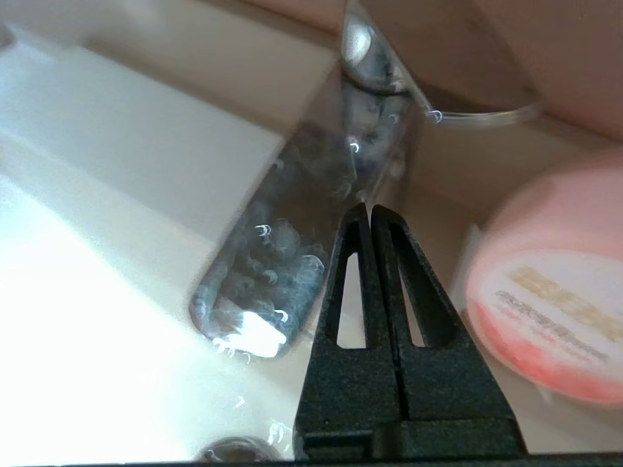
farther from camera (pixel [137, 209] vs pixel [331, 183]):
Pixel [137, 209]
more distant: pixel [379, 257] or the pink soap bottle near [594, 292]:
The pink soap bottle near [594, 292]
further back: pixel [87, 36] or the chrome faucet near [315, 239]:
Pixel [87, 36]
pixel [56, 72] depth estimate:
37.5 centimeters
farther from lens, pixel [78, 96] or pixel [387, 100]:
Pixel [78, 96]
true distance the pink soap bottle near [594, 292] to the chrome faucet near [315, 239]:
10.4 centimeters
